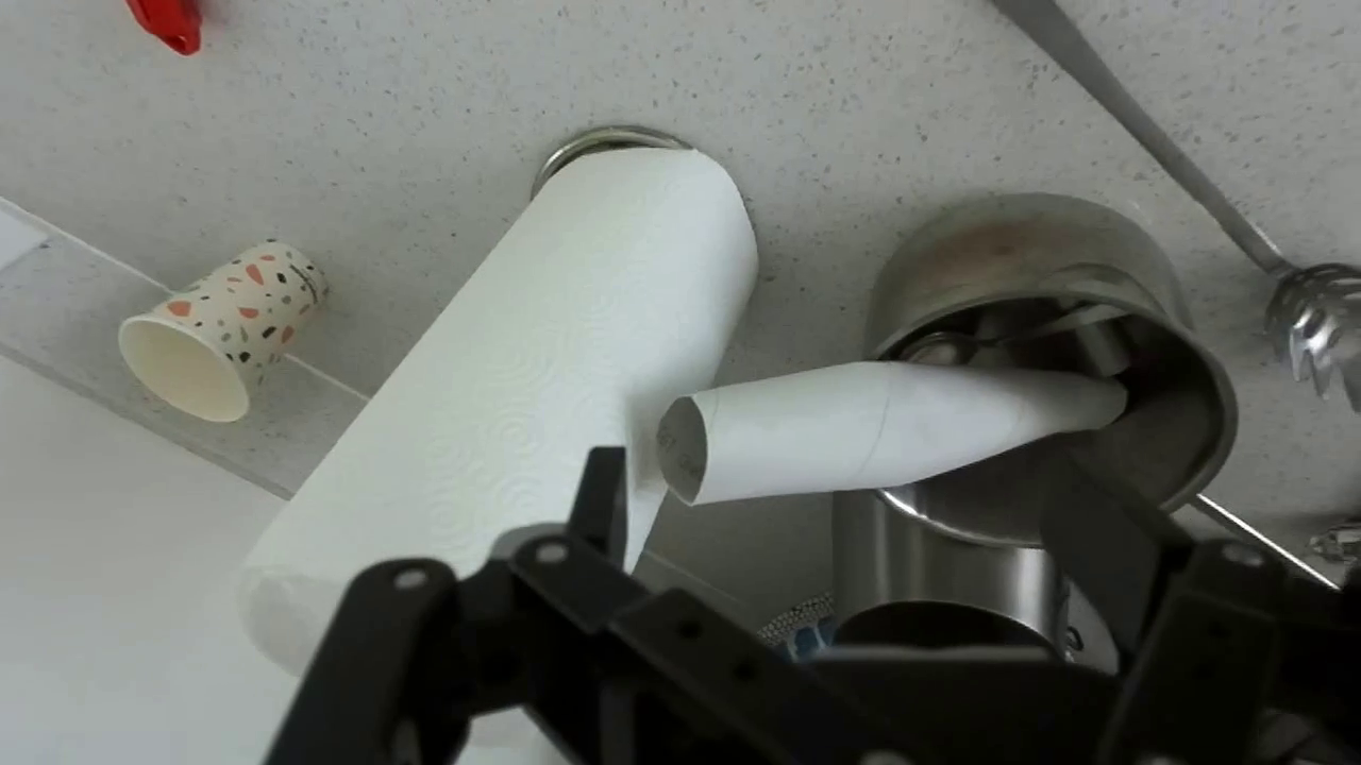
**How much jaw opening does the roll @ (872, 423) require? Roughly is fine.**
6 cm or so.

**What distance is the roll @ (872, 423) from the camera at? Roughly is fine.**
Roughly 33 cm.

